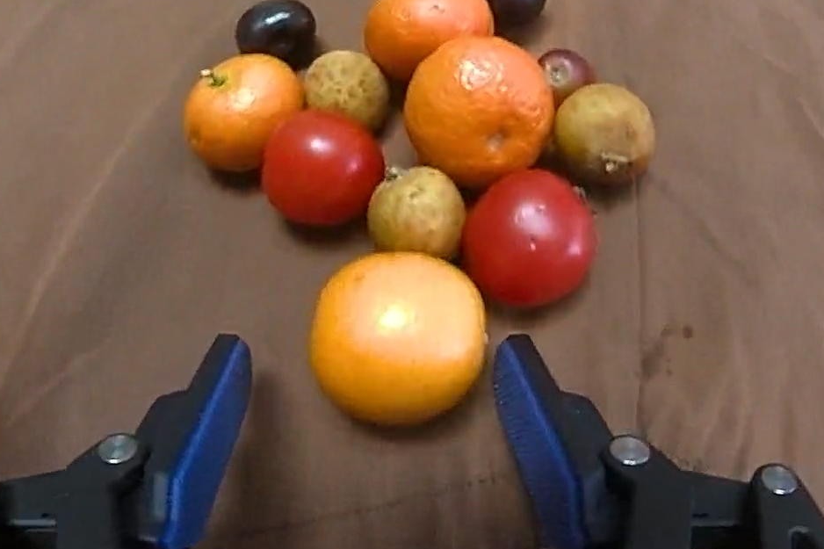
Q1. To approach the red tomato located at (531,235) from the side away from the smooth round orange located at (399,322), do I come in from the left or right, in the camera view?
A1. Right

Q2. If the wrist rolled 180 degrees so the camera is upside down, would the smooth round orange located at (399,322) show up to the right or left of the red tomato located at (531,235)?
A2. Right

Q3. Suppose someone stood far beyond both objects, looking straight back toward the camera. Which would be nearer to them, the red tomato located at (531,235) or the dark fruit located at (281,29)?
A3. The dark fruit

Q4. If the gripper ignored the item closer to the image's top edge, which of the dark fruit located at (281,29) or the red tomato located at (531,235) would it pick?
A4. The red tomato

Q5. If I add a logo on one half, which half keeps it off the dark fruit located at (281,29), left or right?
A5. Right

